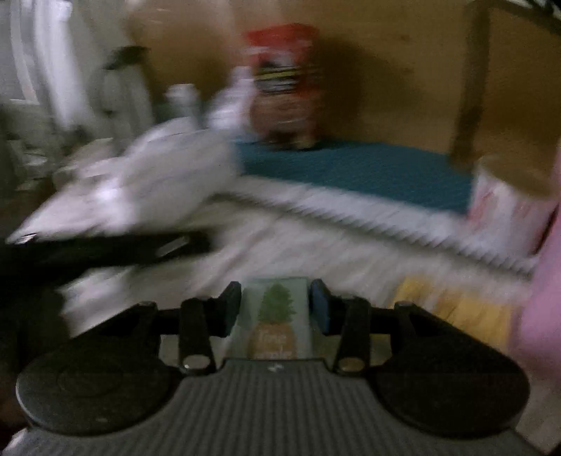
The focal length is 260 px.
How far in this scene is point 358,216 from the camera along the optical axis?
173 millimetres

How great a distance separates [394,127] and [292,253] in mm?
283

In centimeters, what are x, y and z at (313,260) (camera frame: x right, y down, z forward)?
(1.8, 1.6, 15.2)

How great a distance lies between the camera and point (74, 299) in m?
0.170

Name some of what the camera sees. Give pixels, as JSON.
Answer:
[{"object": "yellow packet", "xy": [456, 312]}, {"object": "pink box", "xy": [543, 298]}]

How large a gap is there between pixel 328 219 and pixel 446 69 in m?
0.301

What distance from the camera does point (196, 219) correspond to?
223mm

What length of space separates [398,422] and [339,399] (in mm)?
14

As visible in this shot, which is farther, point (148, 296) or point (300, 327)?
point (148, 296)

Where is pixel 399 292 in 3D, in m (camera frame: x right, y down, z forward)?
(0.059, 0.030, 0.120)

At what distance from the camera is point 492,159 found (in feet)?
0.514

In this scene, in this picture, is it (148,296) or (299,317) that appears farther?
(148,296)

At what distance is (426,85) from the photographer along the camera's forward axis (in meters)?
0.280

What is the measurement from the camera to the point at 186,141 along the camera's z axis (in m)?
0.251

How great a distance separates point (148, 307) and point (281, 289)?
0.063m

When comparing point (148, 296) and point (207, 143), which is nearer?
point (148, 296)

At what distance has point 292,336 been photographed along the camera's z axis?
0.104m

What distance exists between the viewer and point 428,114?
30.0 centimetres
